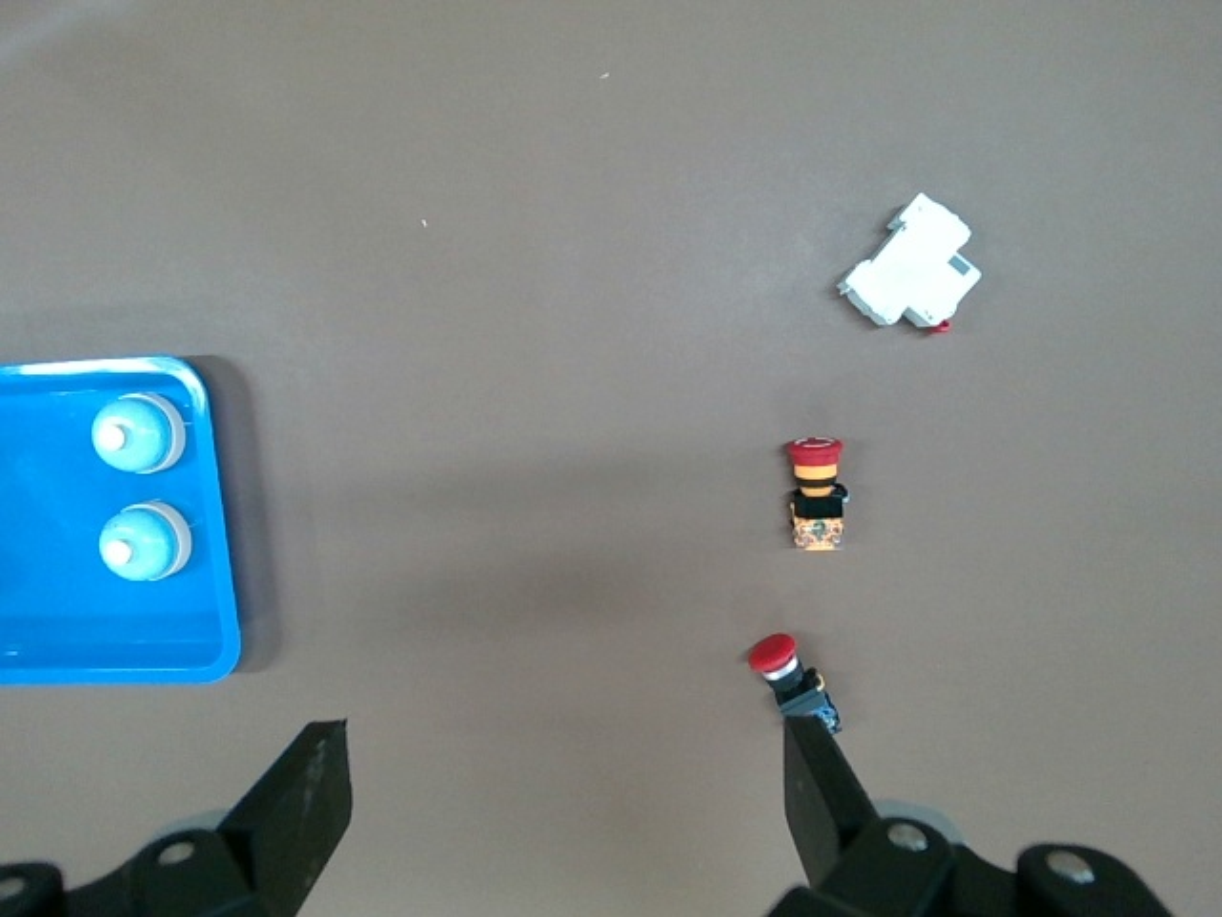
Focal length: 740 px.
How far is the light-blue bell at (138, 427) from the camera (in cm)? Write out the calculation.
Actual span ≈ 6.0 cm
Edges: (138, 394), (138, 472)
Span in pixels = 472 - 394 = 78 px
Depth = focal length × actual span / span in pixels = 740 × 6.0 / 78 = 56.9 cm
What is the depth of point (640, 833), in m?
0.602
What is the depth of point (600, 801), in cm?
60.2
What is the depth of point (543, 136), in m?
0.528
